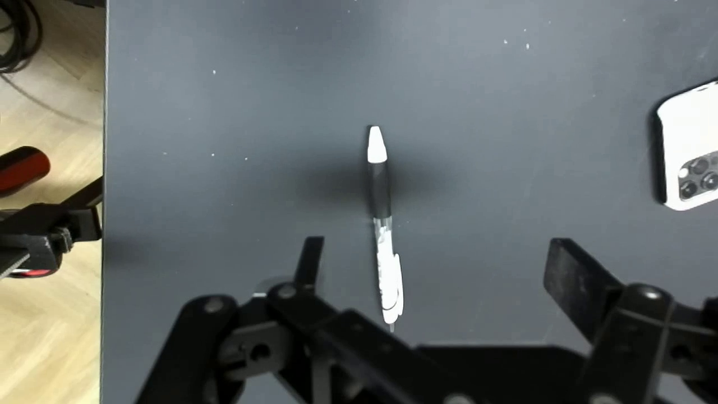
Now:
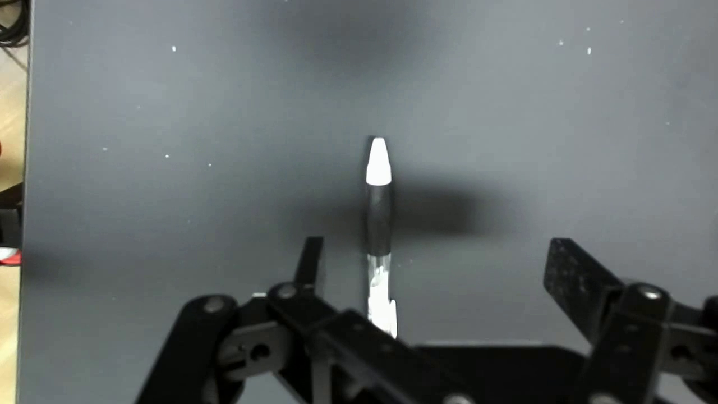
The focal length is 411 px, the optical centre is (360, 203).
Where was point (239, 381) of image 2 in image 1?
on the gripper
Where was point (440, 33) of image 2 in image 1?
[414, 42]
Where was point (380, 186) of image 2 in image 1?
[379, 162]
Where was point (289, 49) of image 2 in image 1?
[301, 64]
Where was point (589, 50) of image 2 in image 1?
[527, 46]
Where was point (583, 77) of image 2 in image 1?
[526, 65]
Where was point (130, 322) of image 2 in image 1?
[189, 290]
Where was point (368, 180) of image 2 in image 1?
[369, 159]
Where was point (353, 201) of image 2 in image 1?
[359, 175]
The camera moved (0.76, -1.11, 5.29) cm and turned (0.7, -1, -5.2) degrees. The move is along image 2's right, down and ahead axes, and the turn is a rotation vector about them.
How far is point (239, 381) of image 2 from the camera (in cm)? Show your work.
Match in image 1: it moves with the camera, so can't triangulate
Estimated depth ≈ 11.2 cm
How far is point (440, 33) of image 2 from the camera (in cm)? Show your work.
Match in image 1: (414, 42)
Lens distortion: small
Without the rotation = (414, 42) rotated by (-0.7, 1, 5.2) degrees = (435, 53)
Disparity in y = 53 − 33 = 20 px
Pixels from centre = 53 − 203 = -150 px
Depth = (focal length × move down − pixels from centre × move ahead) ÷ disparity = (411 × (-1.11) − (-150) × 5.29) ÷ 20 = (-456.21 − (-793.5)) ÷ 20 = 337.29 ÷ 20 = 16.9 cm
